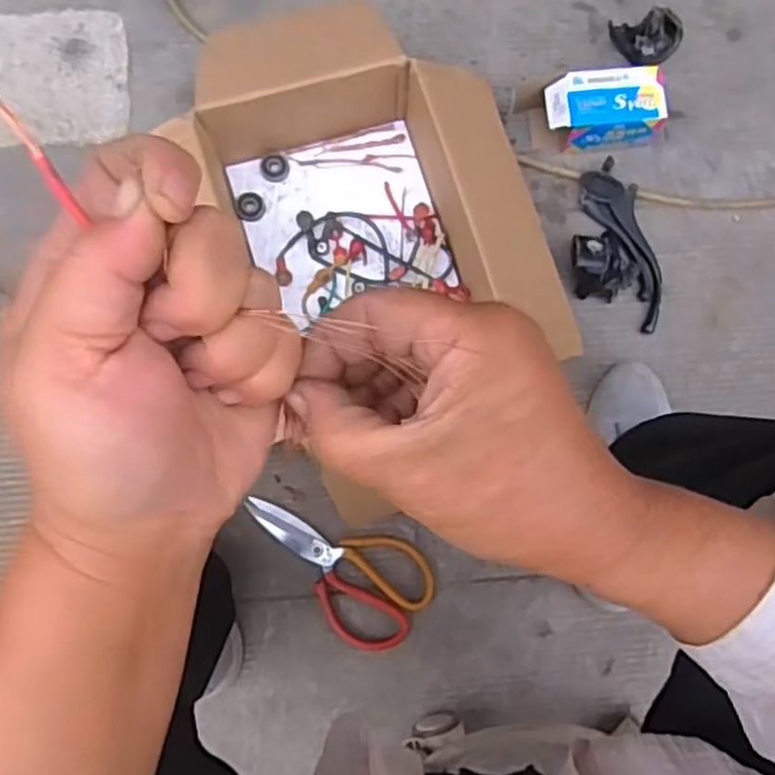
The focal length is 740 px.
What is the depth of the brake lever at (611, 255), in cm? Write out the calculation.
Edge pixels: (608, 156), (649, 334)
Physical size ~ 19.3 cm
Apparent size = sqrt((649 - 608)**2 + (334 - 156)**2) = 183 px
Depth = focal length * physical size / apparent size = 740 * 19.3 / 183 = 78.0 cm
